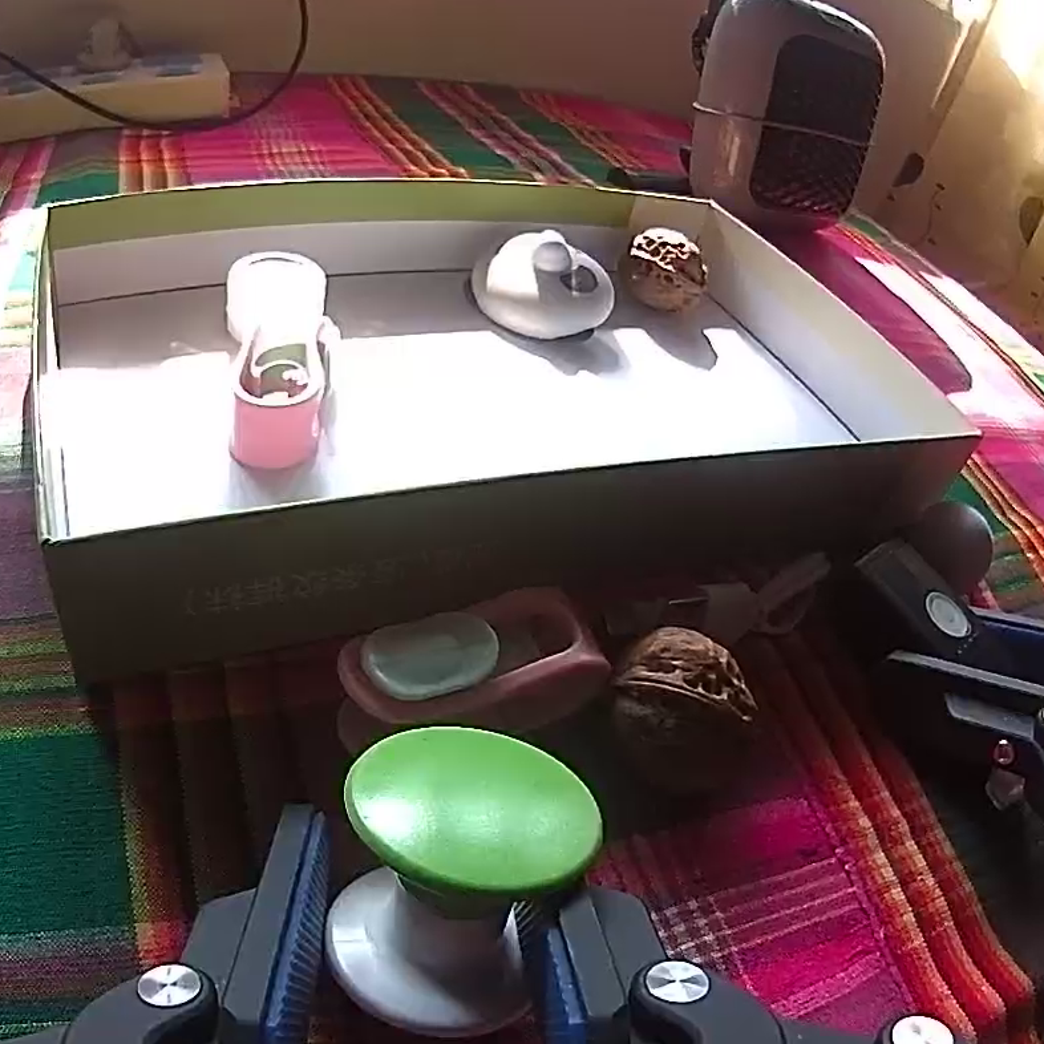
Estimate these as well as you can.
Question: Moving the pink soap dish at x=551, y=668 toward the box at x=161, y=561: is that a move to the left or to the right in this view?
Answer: left

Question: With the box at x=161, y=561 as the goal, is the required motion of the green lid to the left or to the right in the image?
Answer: left

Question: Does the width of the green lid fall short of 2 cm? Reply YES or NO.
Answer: NO

